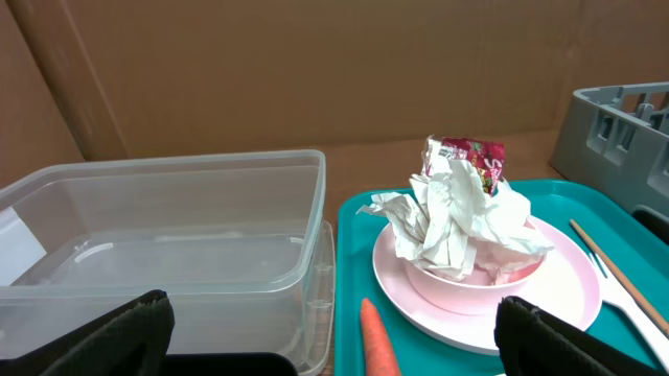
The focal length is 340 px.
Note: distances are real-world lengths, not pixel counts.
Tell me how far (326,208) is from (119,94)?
0.420 meters

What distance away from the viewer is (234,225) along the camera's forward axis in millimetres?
395

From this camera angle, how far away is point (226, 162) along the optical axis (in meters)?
0.347

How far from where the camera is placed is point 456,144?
0.967 feet

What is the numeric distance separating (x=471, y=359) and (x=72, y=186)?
0.428m

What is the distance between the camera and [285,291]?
0.644 feet

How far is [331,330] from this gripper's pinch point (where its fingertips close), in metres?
0.193

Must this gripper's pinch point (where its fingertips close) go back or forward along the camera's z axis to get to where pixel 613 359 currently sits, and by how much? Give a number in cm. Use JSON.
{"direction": "back", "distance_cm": 3.5}

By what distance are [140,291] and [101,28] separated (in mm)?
503

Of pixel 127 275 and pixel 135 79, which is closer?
pixel 127 275

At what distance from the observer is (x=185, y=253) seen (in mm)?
380

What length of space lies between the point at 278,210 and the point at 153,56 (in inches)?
14.22

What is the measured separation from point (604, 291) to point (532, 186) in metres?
0.164

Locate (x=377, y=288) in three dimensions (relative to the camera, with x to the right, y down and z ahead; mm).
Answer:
(38, 91, 309)

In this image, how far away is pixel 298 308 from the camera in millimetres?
227

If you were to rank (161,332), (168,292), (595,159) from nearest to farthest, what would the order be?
1. (161,332)
2. (168,292)
3. (595,159)

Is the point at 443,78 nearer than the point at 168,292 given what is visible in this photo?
No

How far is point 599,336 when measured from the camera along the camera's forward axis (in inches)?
9.85

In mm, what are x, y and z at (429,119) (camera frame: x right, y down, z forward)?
(161, -120, 585)

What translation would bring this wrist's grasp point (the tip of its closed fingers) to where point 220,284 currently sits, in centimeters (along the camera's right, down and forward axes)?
(-6.7, 2.2, 10.3)

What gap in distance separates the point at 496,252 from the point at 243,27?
0.471m

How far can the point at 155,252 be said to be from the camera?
38.4 centimetres

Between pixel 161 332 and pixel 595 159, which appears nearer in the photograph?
pixel 161 332

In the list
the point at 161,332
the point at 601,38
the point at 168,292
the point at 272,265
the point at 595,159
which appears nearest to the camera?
the point at 161,332

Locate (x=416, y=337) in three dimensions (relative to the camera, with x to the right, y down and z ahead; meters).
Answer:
(0.063, 0.115, 0.263)

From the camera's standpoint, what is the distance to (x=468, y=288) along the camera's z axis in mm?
239

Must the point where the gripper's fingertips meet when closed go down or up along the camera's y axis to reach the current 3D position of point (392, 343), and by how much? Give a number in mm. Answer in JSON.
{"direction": "down", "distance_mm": 85}
